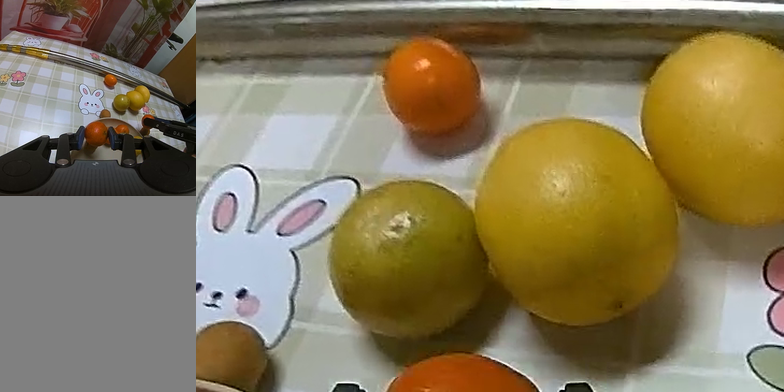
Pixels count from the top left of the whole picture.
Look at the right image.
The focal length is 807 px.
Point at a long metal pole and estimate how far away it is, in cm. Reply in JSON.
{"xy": [608, 19], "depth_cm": 31.9}
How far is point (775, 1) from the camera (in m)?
0.29
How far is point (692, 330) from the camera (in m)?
0.24
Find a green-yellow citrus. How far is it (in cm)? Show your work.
Position in the image: (409, 254)
Opposite edges: (383, 183), (429, 338)
Span in pixels = √((429 - 383)² + (338 - 183)²) = 162 px
Actual span ≈ 5.2 cm
Depth = focal length · actual span / span in pixels = 807 · 5.2 / 162 = 25.9 cm
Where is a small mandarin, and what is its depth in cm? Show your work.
Position in the image: (433, 83)
Opposite edges: (415, 38), (449, 139)
Span in pixels = √((449 - 415)² + (139 - 38)²) = 107 px
Actual span ≈ 4.4 cm
Depth = focal length · actual span / span in pixels = 807 · 4.4 / 107 = 33.2 cm
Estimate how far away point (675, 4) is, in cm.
30.6
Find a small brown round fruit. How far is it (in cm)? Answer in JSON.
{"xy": [226, 357], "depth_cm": 26.0}
